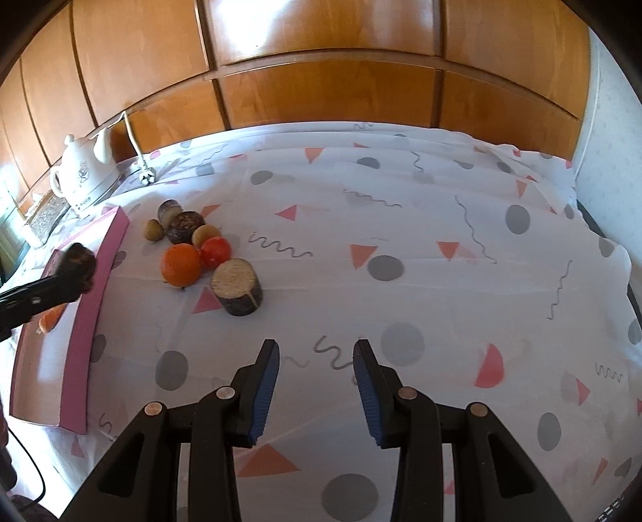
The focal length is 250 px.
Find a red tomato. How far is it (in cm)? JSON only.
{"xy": [216, 252], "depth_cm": 20.1}
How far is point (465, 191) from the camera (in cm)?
21.2
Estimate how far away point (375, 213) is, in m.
0.243
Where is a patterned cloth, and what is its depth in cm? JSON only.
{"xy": [401, 261], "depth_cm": 20.0}
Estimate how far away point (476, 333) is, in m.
0.151
